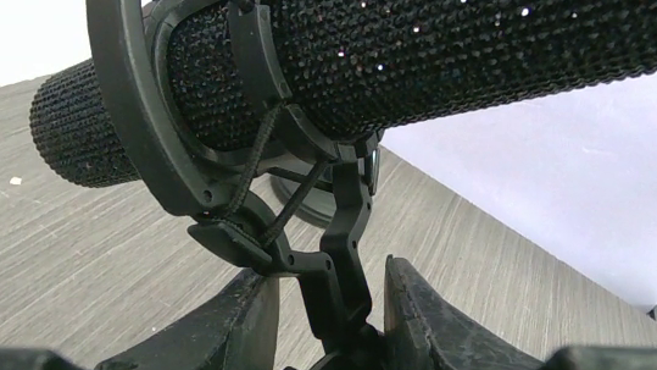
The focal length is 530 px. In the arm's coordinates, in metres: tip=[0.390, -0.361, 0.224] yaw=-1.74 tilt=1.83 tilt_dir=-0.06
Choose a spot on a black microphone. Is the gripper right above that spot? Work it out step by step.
Black microphone: pixel (482, 7)
Spot straight below the gripper: (327, 266)
Offset right in the picture ≈ -0.003 m
Offset up in the picture ≈ -0.019 m (measured in the arm's xy plane; from this camera angle, the point appears above the landing spot)
Picture right, in the arm's axes = (cos(yaw), sin(yaw)) = (cos(-1.74), sin(-1.74)) = (-0.168, -0.986)
Picture up, in the arm's axes = (-sin(yaw), cos(yaw)) = (0.986, -0.168)
Move = offset right × picture right + offset up × picture up = -0.003 × (-0.168, -0.986) + (-0.019) × (0.986, -0.168) = (-0.018, 0.006) m
New position = tip + move = (0.390, -0.361) + (-0.018, 0.006) = (0.372, -0.355) m
Distance to move = √((-0.018)² + 0.006²) = 0.019 m
Lined up (within 0.02 m)? 0.019 < 0.02, so yes
